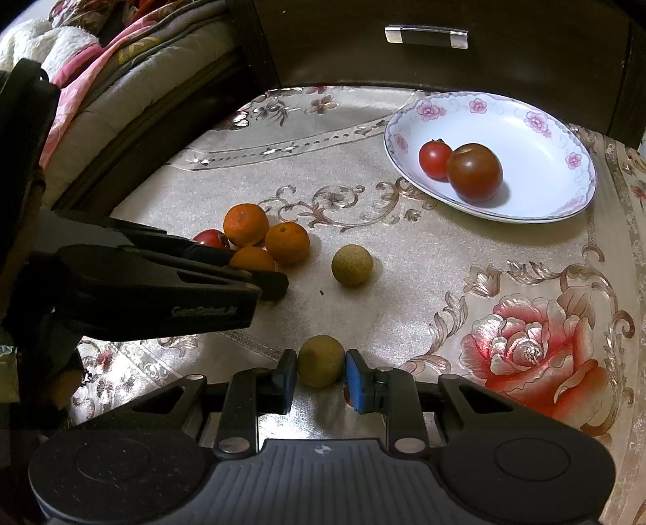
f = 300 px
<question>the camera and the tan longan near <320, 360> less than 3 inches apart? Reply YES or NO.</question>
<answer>NO</answer>
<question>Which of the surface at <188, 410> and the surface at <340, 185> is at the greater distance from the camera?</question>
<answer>the surface at <340, 185></answer>
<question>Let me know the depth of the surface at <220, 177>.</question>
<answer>11.5 inches</answer>
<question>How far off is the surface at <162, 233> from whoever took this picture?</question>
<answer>6.6 inches</answer>
